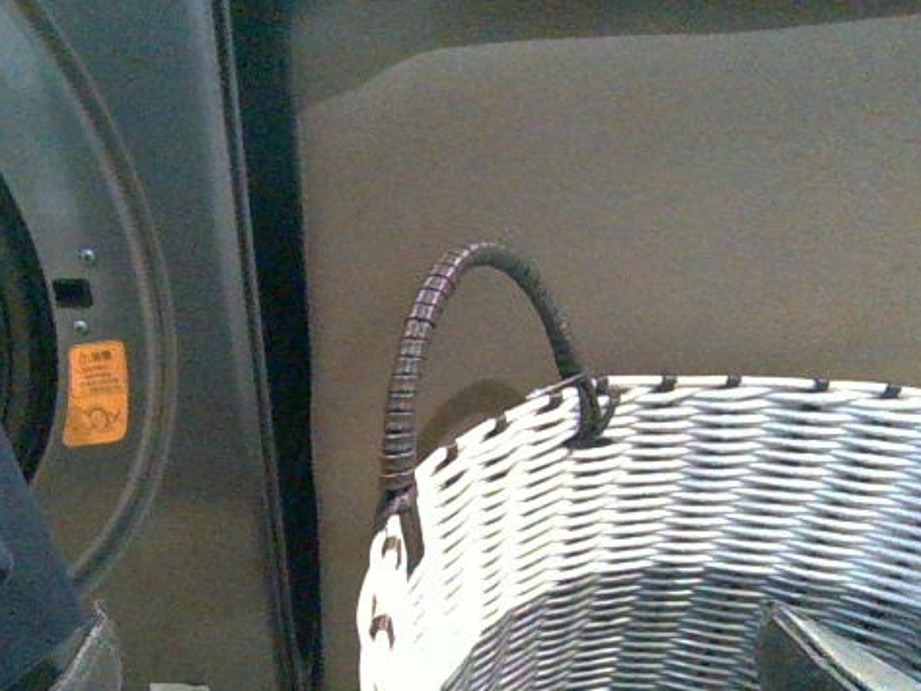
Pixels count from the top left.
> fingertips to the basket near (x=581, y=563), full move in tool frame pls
Right: 11.3 cm, down: 18.9 cm, forward: 25.6 cm.
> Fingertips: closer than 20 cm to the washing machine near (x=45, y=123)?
No.
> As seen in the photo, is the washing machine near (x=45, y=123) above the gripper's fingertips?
Yes.
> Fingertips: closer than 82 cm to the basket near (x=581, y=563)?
Yes.
